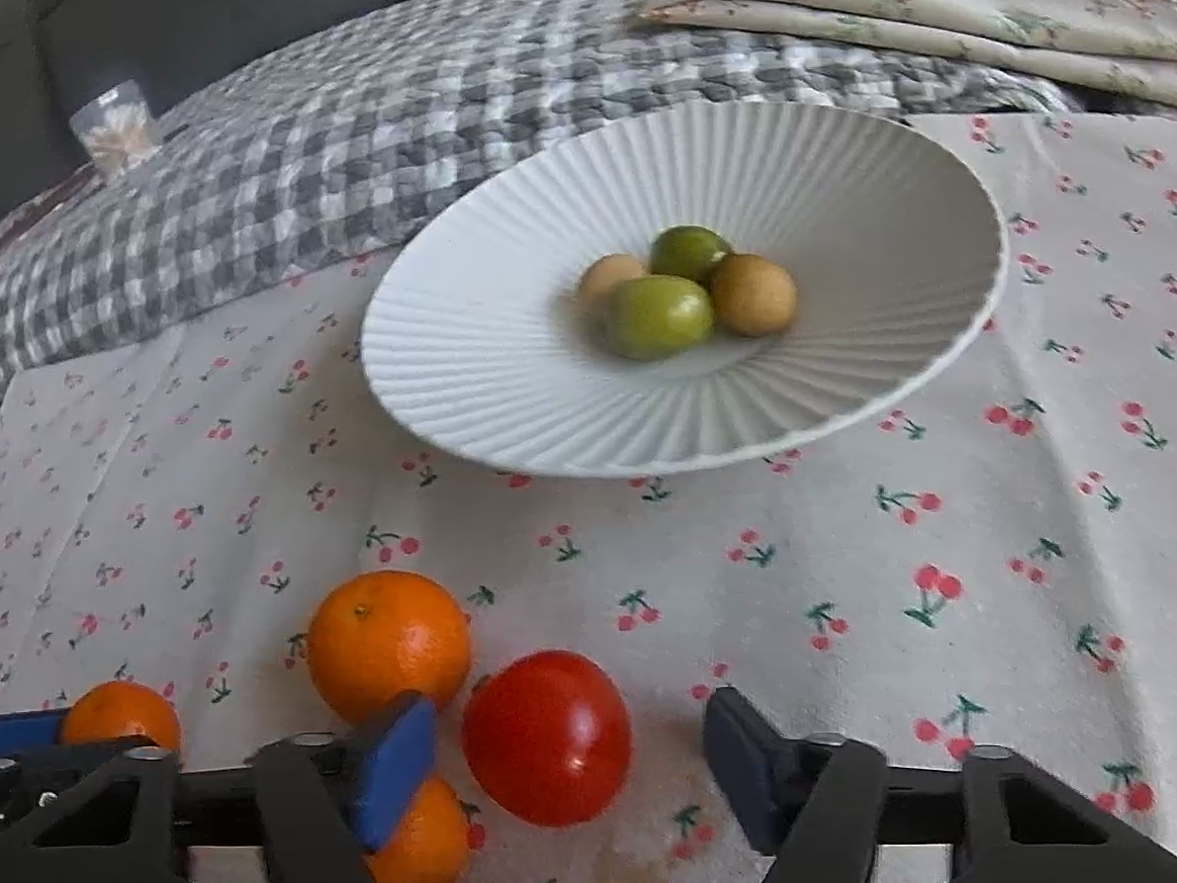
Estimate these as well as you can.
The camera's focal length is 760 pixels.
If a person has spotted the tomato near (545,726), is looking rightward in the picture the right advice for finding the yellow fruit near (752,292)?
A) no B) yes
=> B
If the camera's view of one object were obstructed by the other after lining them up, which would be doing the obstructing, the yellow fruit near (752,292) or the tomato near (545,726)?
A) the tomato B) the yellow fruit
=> A
